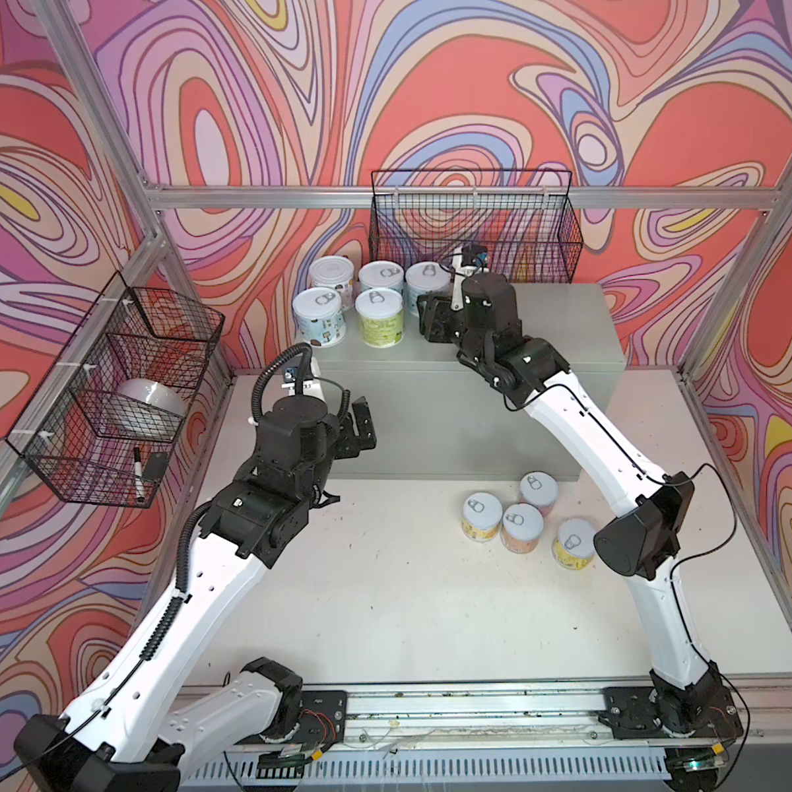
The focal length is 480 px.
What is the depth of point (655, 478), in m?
0.551
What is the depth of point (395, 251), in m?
1.038
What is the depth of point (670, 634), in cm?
61.9
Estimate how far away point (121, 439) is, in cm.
76.5
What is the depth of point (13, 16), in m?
0.650
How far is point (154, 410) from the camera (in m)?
0.717
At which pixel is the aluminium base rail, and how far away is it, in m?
(773, 711), 0.771 m
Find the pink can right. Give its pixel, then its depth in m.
(536, 488), 0.953 m
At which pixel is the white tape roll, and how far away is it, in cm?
(143, 406), 70.7 cm
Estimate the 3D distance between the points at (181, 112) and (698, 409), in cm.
127.5
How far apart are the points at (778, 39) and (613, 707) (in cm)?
108.1
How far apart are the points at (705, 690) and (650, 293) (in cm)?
82.7
